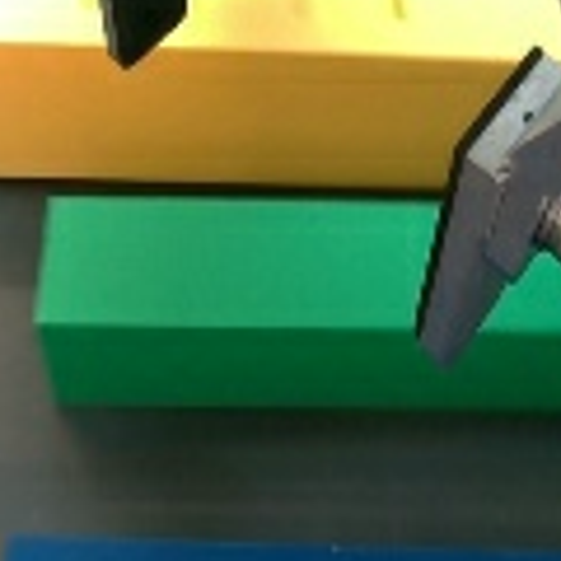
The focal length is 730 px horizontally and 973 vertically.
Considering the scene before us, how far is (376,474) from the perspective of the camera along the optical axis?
0.238 m

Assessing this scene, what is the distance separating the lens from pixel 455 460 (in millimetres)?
243

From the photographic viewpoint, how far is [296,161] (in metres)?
0.277

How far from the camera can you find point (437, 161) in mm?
280

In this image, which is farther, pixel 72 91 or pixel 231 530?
pixel 72 91

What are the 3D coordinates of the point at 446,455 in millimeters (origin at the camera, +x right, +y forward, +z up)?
(55, 243, -44)

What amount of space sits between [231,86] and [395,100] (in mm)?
58

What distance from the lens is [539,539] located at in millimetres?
233

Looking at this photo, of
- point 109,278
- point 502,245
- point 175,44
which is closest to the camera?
point 502,245

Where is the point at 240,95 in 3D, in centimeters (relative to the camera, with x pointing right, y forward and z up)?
(-1.4, 25.5, 4.8)

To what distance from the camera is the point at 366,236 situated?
235 millimetres

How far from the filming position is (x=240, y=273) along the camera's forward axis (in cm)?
22.3

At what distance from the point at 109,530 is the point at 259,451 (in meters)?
0.051

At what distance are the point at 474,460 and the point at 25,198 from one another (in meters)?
0.178

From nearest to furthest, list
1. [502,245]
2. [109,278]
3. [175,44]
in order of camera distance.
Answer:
[502,245], [109,278], [175,44]

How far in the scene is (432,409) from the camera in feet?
0.821

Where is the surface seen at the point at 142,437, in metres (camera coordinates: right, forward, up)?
(-0.045, 0.235, -0.038)

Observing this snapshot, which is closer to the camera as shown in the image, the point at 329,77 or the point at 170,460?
the point at 170,460

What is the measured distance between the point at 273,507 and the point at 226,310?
5.0 cm

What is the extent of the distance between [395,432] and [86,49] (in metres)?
0.140

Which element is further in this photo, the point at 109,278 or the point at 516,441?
the point at 516,441

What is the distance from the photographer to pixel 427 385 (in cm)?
24.1

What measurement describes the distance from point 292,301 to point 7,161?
122mm
